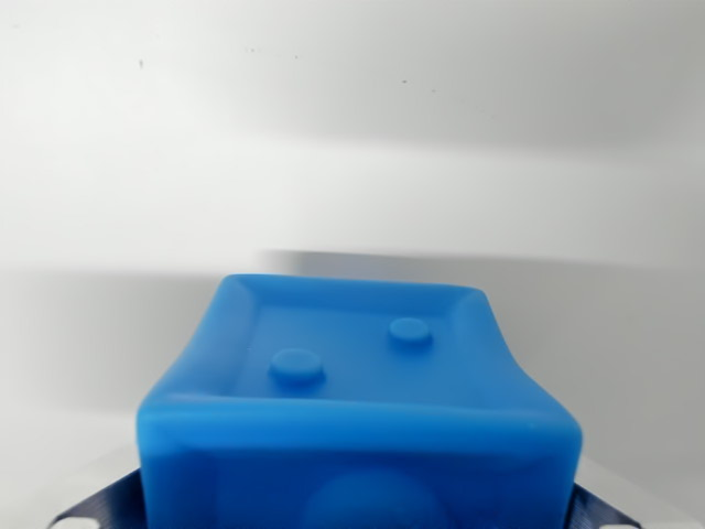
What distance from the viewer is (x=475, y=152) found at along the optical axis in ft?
0.401

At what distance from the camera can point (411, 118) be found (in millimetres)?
120

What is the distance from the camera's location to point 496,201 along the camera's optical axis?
0.125 meters

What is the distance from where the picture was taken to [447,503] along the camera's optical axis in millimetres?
78

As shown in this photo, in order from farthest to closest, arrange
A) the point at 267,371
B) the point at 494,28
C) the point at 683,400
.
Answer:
the point at 683,400, the point at 494,28, the point at 267,371

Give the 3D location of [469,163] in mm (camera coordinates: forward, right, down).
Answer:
(123, 24, -23)

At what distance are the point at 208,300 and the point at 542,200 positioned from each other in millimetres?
81

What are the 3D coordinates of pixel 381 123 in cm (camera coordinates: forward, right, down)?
(12.1, 0.4, -3.1)

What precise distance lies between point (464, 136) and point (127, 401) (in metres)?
0.104

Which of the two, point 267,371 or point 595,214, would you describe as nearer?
point 267,371

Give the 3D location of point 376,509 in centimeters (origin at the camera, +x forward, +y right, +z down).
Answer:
(7.7, 0.2, 3.4)

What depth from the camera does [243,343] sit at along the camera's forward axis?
3.62 inches

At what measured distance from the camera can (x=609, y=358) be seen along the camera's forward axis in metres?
0.137

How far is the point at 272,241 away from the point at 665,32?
9.4cm

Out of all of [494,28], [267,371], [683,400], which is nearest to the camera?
[267,371]

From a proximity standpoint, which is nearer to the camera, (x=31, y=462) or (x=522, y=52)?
(x=522, y=52)

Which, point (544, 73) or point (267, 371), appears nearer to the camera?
point (267, 371)

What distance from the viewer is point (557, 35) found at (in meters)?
0.115

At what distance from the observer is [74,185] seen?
12.5cm

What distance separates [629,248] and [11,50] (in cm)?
14.1

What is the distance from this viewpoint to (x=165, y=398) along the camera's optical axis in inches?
2.98

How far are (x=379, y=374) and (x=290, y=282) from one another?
3.1 cm
